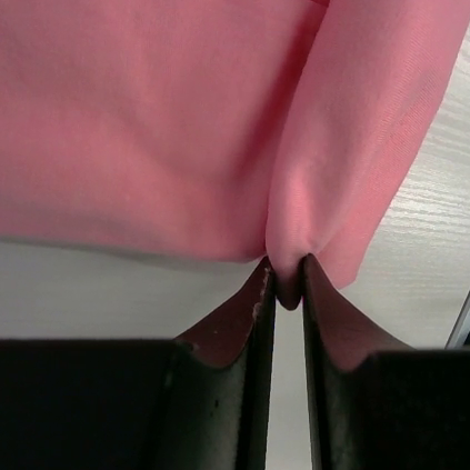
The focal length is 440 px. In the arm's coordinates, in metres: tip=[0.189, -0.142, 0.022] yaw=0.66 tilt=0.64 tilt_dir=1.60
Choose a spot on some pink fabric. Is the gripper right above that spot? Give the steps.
Pink fabric: pixel (207, 100)
Spot straight below the gripper: (285, 265)
Offset right in the image: about -0.020 m
Offset up in the image: about 0.055 m
Image right, in the arm's axes = (cos(yaw), sin(yaw)) = (cos(0.66), sin(0.66)) = (0.790, 0.613)
Image up, in the arm's axes = (-sin(yaw), cos(yaw)) = (-0.613, 0.790)
Move = offset right * image right + offset up * image up = -0.020 * (0.790, 0.613) + 0.055 * (-0.613, 0.790) = (-0.050, 0.031) m
Goal = tip + move = (0.189, -0.142) + (-0.050, 0.031) = (0.139, -0.111) m
Length of the move = sqrt((-0.050)^2 + 0.031^2) = 0.059 m
Lined up (within 0.02 m)? 0.059 >= 0.02, so no
